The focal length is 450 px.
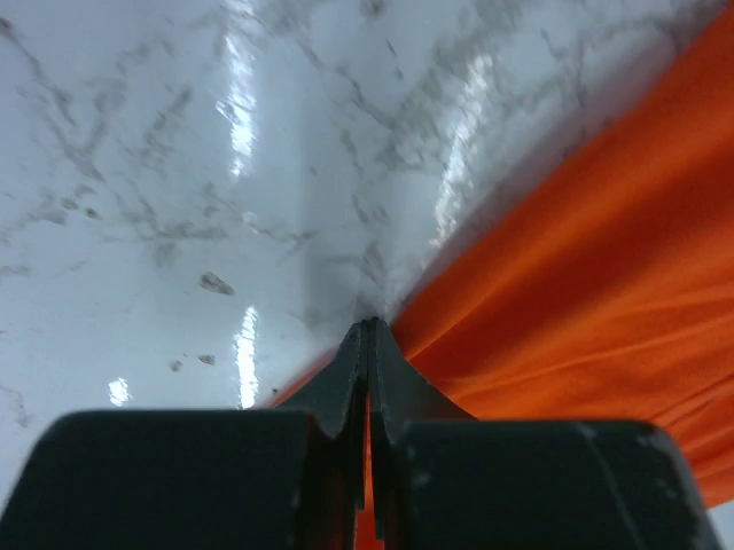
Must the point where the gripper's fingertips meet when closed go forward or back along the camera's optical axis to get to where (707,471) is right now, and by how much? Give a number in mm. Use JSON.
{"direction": "forward", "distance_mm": 46}

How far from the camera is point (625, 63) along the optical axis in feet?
0.342

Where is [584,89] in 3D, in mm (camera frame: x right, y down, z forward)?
(51, -45, 108)

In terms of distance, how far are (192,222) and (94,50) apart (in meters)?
0.045

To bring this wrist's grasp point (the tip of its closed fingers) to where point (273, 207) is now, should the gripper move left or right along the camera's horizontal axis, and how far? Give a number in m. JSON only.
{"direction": "left", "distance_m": 0.026}

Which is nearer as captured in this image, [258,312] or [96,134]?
[96,134]

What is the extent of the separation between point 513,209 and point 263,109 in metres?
0.071

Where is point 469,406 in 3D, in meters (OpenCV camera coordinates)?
(0.034, 0.047, 0.161)

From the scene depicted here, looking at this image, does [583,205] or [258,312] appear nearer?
[583,205]

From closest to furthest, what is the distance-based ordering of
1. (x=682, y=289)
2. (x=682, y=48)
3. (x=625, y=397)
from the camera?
(x=682, y=48), (x=682, y=289), (x=625, y=397)

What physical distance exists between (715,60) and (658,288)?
59 millimetres

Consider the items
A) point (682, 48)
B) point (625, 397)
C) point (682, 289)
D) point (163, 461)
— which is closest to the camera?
point (163, 461)

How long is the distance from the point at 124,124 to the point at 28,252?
53 mm

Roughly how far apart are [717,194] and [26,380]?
0.729ft

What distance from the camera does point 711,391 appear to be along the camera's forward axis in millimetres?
161

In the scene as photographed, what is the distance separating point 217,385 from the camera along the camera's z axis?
16.3 cm

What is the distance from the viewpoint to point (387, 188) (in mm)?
120

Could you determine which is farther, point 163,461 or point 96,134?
point 96,134

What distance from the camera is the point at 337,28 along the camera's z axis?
97 millimetres

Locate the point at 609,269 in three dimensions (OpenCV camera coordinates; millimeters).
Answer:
(66, -2, 125)

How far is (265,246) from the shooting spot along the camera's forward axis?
12.9 centimetres

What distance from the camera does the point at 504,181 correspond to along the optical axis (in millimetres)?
121

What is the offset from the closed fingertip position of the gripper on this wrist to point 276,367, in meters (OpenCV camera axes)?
(-0.033, 0.013, 0.010)

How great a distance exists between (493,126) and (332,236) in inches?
2.05

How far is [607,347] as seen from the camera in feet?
0.480

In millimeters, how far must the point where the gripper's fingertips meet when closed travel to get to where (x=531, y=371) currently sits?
56

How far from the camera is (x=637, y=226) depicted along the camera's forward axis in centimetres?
12.0
